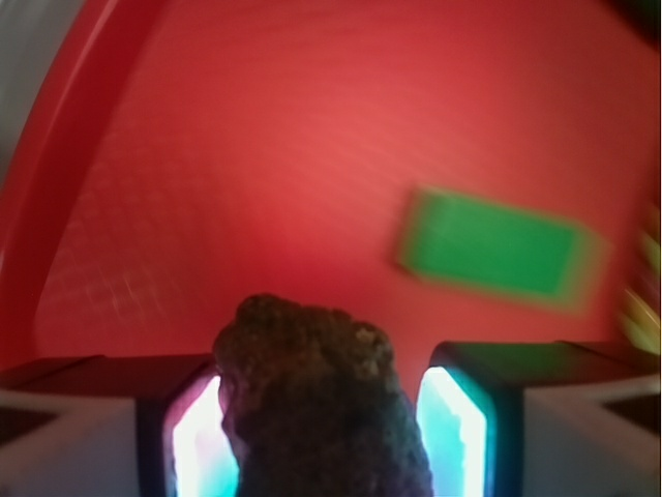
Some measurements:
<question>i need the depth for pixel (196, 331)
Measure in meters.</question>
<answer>Pixel (196, 331) sits about 0.14 meters away.</answer>
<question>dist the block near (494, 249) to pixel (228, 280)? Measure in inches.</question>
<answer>I get 4 inches.</answer>
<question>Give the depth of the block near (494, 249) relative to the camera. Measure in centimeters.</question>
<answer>Depth: 13 centimeters.</answer>
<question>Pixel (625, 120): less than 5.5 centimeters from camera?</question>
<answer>No</answer>
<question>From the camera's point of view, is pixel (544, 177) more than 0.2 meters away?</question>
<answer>No</answer>
